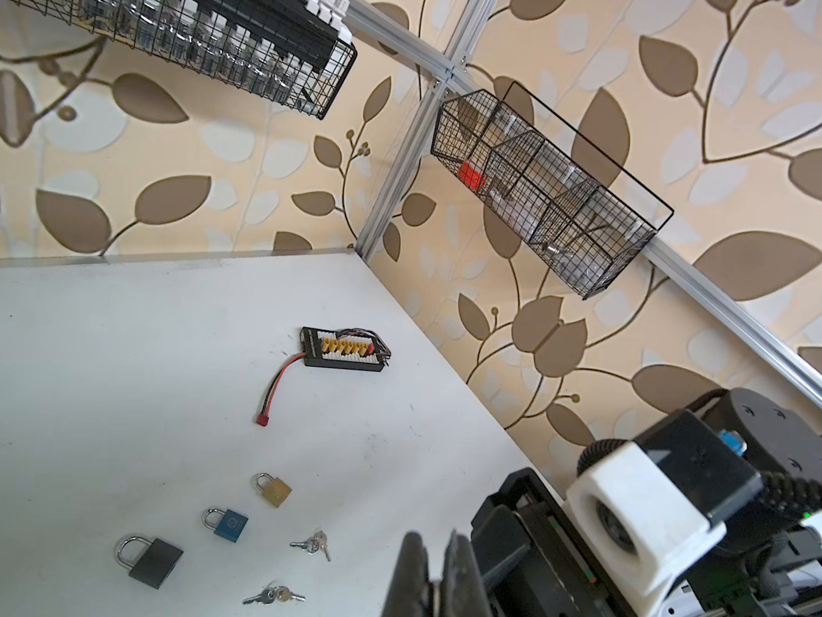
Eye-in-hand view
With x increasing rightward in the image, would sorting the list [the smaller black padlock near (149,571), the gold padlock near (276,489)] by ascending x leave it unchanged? yes
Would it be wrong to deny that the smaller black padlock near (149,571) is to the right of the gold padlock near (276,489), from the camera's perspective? no
